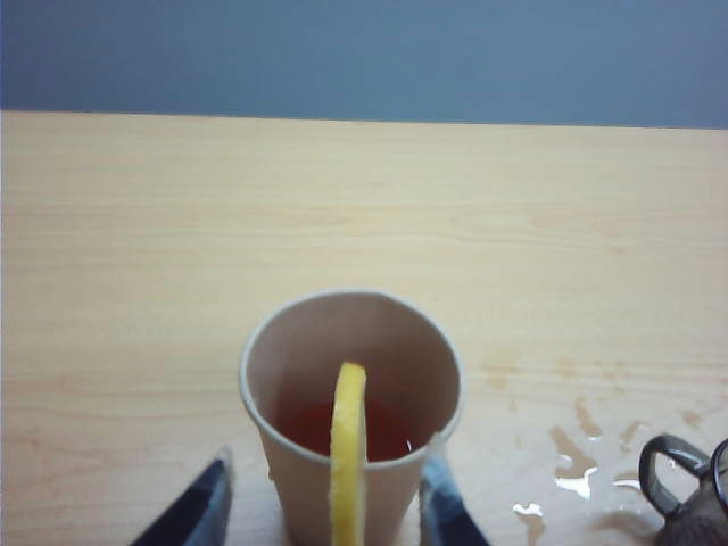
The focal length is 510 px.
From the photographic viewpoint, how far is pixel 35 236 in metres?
0.36

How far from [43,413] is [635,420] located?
0.988ft

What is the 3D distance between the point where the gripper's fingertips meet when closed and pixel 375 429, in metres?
0.14

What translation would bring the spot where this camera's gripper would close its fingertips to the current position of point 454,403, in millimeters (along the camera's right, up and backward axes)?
(35, -4, -73)

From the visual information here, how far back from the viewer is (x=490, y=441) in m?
0.26

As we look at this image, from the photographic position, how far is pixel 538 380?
292mm

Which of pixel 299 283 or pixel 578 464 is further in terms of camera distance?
pixel 299 283

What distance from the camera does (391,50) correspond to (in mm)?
508

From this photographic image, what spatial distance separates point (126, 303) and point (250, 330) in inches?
3.16

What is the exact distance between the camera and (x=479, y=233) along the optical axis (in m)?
0.40

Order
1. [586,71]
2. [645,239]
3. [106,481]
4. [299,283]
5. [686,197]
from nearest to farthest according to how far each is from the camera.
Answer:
[106,481], [299,283], [645,239], [686,197], [586,71]

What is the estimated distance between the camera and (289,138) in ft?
1.67

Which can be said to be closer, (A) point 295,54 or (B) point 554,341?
(B) point 554,341

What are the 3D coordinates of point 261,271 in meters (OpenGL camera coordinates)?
(-0.076, 0.002, -0.349)

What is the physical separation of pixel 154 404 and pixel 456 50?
42.8cm

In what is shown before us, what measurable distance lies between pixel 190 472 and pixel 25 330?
0.14 m

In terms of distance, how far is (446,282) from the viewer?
0.35 m

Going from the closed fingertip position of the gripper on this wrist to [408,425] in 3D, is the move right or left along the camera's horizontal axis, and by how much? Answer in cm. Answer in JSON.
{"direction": "right", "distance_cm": 2.4}

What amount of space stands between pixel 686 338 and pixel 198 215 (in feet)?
1.14

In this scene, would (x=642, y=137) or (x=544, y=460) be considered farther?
(x=642, y=137)

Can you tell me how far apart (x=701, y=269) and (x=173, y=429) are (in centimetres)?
37.4

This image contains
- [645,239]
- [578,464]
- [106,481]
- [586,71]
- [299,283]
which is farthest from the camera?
[586,71]

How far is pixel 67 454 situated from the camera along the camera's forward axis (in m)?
0.24

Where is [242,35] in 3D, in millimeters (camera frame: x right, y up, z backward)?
(-123, 223, -486)

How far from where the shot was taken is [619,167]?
0.51m

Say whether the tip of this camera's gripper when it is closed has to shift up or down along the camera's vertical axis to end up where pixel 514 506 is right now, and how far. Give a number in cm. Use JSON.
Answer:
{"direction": "down", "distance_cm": 6.7}

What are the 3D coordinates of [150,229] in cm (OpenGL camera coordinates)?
(-16.2, 3.3, -37.7)
